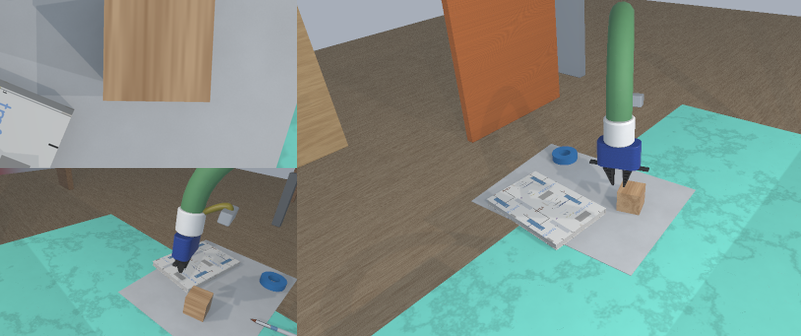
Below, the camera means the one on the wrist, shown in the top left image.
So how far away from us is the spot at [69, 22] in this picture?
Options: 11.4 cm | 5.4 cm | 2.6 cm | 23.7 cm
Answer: 23.7 cm
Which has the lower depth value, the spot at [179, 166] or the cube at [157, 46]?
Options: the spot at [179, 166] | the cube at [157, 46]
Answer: the cube at [157, 46]
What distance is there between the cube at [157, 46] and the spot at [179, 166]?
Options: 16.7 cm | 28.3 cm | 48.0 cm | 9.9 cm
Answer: 9.9 cm
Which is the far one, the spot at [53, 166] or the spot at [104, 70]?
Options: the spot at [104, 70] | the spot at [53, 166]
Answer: the spot at [53, 166]
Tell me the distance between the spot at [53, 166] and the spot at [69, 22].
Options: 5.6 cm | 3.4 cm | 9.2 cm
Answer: 9.2 cm
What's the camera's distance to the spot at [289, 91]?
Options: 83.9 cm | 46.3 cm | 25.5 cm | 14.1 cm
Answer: 25.5 cm
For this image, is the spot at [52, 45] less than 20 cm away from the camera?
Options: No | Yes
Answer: No
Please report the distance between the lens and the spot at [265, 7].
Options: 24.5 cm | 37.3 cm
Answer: 24.5 cm
